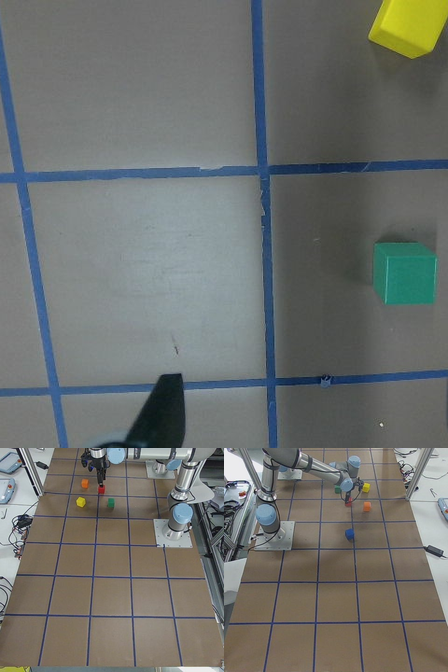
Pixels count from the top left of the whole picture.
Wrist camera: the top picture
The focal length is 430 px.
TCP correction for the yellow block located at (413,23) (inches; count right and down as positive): +4, -8
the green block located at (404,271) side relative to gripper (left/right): right
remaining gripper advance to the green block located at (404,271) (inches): 10
